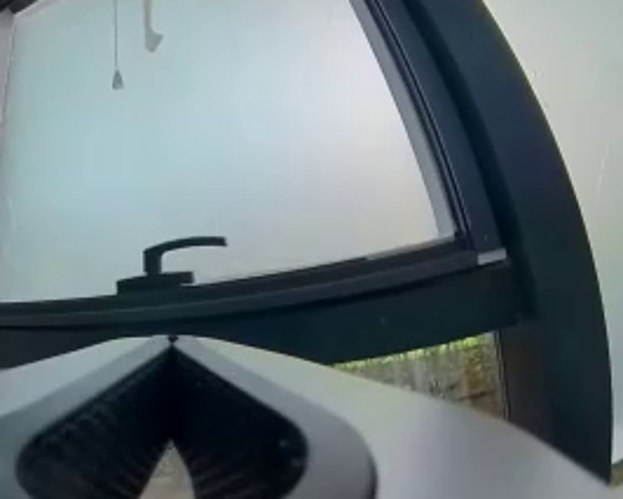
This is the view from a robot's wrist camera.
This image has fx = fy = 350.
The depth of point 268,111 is fifty centimetres.
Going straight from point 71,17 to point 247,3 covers forty-one centimetres.
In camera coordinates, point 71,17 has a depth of fifty-three centimetres.
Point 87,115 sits fifty-one centimetres from the camera.
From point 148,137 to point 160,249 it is nineteen centimetres.
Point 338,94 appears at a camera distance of fifty centimetres.
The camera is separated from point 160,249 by forty-eight centimetres.
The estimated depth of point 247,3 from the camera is fifty-one centimetres.
